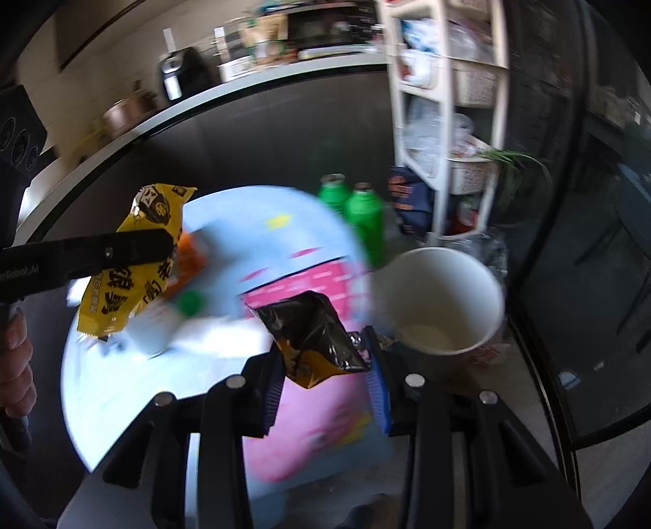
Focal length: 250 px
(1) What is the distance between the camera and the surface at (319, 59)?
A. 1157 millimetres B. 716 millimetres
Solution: B
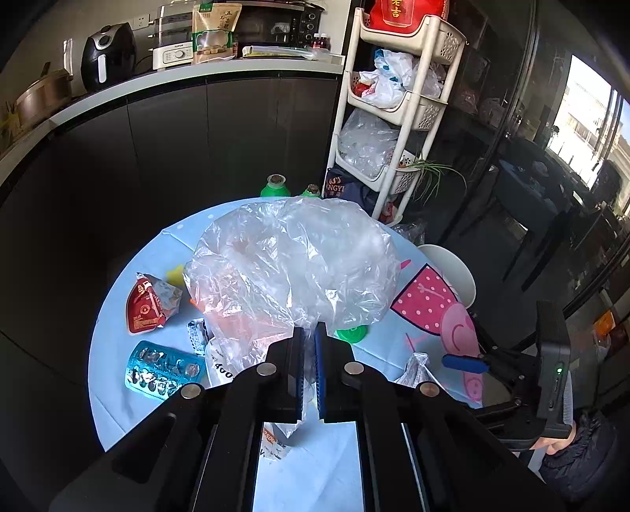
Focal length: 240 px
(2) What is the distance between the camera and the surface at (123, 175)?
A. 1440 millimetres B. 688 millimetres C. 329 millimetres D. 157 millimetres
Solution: B
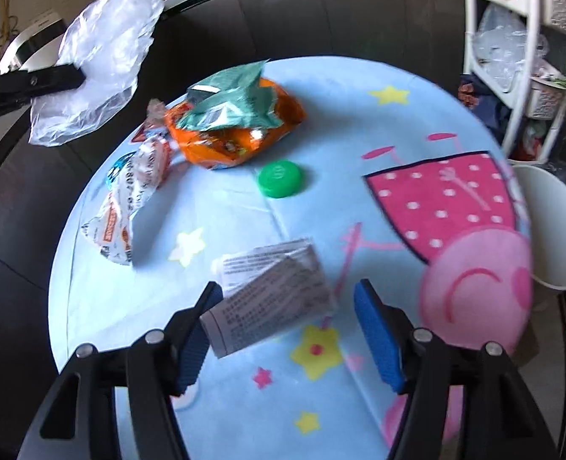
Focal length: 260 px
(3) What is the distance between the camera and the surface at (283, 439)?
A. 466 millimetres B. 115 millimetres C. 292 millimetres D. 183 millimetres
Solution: B
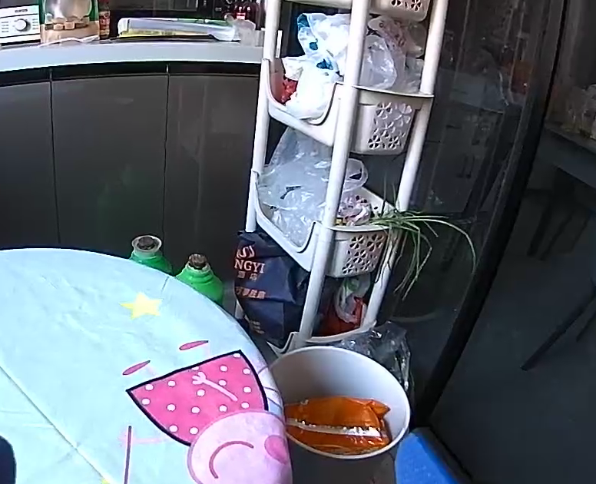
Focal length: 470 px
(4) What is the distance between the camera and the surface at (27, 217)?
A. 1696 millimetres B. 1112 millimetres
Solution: B
